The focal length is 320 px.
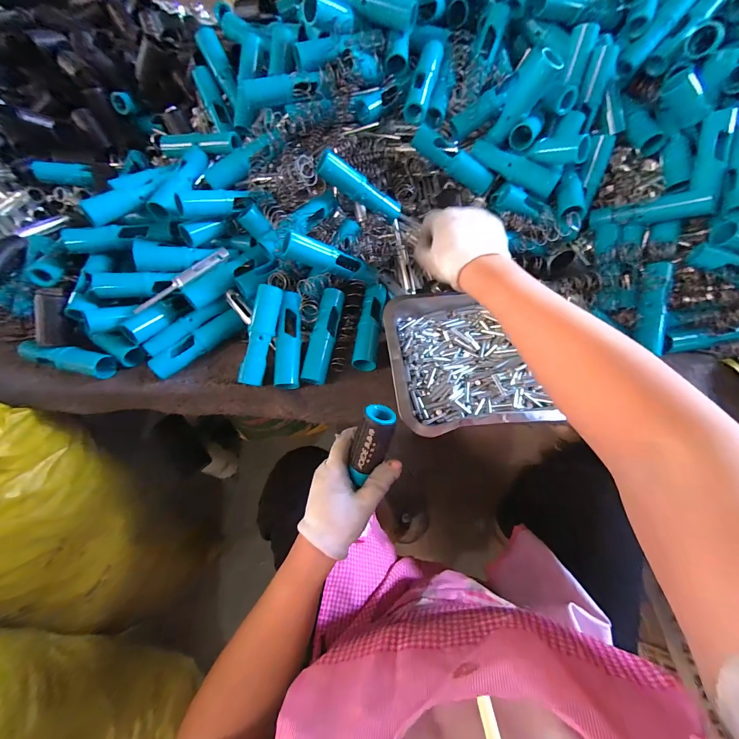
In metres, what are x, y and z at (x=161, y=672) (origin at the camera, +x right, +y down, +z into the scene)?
(-0.407, 0.592, 0.628)

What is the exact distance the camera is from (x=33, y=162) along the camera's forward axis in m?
0.50

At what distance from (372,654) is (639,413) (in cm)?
27.5

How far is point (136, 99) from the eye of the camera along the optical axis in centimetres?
57.0

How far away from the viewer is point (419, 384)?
380mm

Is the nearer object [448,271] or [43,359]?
[448,271]

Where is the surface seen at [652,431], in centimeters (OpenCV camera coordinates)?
(19.1, 4.2, 21.7)

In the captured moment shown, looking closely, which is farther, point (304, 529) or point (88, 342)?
point (88, 342)

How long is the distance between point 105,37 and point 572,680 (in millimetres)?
1079

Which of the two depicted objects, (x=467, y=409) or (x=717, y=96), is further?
(x=717, y=96)

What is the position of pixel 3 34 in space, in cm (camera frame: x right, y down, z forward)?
(-62.5, -57.3, 54.9)

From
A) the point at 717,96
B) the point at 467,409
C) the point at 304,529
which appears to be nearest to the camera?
the point at 304,529

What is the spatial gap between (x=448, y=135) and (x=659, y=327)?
378 mm

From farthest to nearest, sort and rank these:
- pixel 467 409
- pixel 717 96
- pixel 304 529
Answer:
pixel 717 96 → pixel 467 409 → pixel 304 529

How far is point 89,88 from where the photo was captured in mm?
525

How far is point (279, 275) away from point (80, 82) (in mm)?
504

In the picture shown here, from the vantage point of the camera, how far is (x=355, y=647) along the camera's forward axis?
0.891ft

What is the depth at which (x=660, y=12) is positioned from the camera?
42.1 centimetres

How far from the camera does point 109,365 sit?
399 millimetres

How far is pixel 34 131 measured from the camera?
21.35 inches

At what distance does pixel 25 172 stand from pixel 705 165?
3.225 ft

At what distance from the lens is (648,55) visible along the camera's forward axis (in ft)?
1.40

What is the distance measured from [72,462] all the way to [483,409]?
23.23 inches
